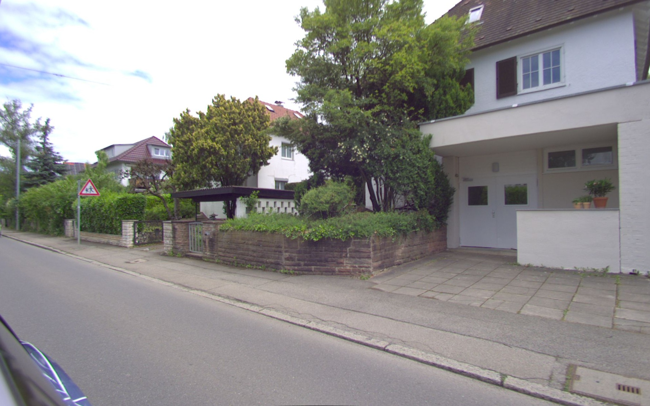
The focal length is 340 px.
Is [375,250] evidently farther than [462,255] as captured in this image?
No

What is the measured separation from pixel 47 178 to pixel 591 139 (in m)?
44.3

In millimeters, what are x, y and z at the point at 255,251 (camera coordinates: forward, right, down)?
(8607, -1655, 1227)

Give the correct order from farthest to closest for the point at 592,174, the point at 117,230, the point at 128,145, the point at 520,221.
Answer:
the point at 128,145 → the point at 117,230 → the point at 592,174 → the point at 520,221

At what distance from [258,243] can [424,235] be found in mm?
4458

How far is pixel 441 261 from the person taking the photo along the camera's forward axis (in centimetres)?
846

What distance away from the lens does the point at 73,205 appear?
72.5 ft

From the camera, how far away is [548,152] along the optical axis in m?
9.28

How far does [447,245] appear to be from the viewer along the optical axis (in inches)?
414

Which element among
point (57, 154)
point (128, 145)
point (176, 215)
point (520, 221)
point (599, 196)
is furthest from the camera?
point (128, 145)

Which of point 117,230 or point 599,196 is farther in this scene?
point 117,230

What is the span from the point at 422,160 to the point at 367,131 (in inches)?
70.6

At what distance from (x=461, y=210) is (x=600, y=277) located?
4644 mm

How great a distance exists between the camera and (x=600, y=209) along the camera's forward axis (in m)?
6.88

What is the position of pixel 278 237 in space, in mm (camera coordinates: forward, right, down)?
(8018, -975, 811)

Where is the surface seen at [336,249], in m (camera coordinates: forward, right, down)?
(7.49, 0.36, 1.02)

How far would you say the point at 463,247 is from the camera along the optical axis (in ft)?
34.4

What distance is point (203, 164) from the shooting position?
17.4 meters

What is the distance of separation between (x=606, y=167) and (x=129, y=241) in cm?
1667

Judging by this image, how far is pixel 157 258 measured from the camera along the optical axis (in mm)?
11310

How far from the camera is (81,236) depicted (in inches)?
751

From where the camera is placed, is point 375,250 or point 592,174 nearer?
point 375,250

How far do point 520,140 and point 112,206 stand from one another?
15808mm
